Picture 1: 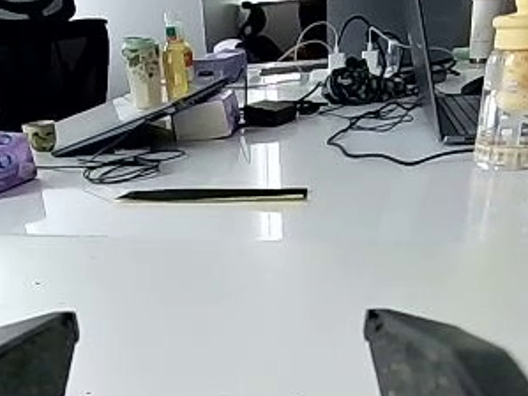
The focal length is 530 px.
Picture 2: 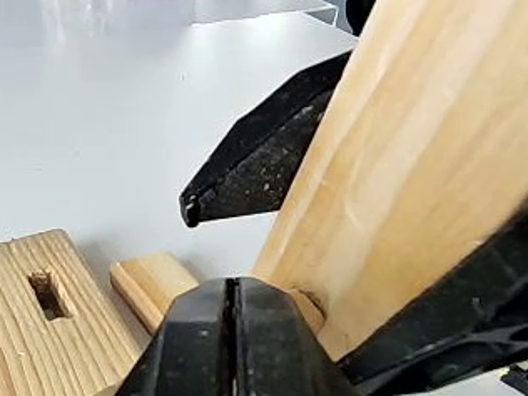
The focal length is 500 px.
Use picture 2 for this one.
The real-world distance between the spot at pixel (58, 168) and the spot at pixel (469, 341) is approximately 31.1 cm.
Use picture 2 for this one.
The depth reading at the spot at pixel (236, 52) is 55.5 cm.
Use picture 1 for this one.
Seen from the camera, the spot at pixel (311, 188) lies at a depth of 62.0 cm.
